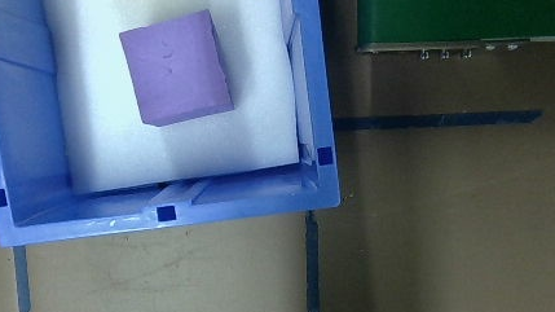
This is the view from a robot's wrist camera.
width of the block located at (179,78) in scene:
5.8 cm
